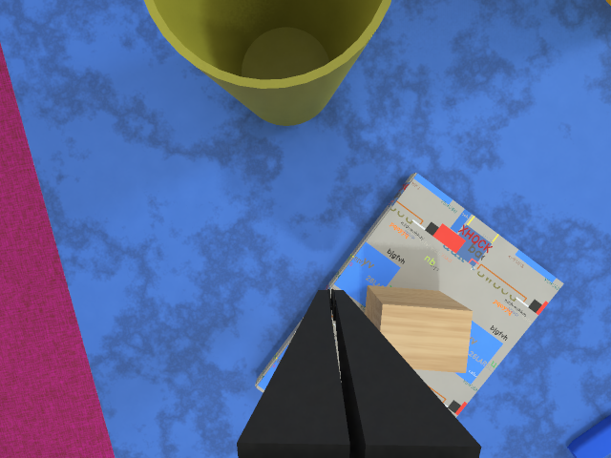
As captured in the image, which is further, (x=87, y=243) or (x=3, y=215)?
(x=3, y=215)

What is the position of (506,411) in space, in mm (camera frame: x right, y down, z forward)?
(139, 126, 207)

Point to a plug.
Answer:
[593, 441]

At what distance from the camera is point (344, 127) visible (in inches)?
7.72

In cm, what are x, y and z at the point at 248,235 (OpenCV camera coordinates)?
(-3.8, 0.4, 20.1)

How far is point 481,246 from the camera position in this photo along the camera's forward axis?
0.625 feet

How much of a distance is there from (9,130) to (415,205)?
4.003 feet

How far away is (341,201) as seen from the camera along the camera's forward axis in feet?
0.653

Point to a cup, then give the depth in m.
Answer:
(272,48), 0.189 m

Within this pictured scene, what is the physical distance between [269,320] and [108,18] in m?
0.223

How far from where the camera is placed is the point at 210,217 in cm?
20.0

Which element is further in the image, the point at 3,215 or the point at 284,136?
the point at 3,215

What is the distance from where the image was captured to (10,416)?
3.116ft

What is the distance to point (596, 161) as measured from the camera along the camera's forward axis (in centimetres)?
19.6

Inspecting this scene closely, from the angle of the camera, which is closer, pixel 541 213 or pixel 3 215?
pixel 541 213

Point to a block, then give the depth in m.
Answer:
[422,326], 0.154 m

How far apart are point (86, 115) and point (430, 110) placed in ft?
0.737

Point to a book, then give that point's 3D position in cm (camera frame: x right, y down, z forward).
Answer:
(452,266), at (9.4, 2.4, 19.1)

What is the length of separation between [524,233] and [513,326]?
62mm

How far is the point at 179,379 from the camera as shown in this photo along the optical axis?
20.7 cm

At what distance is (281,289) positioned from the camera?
20.3 centimetres
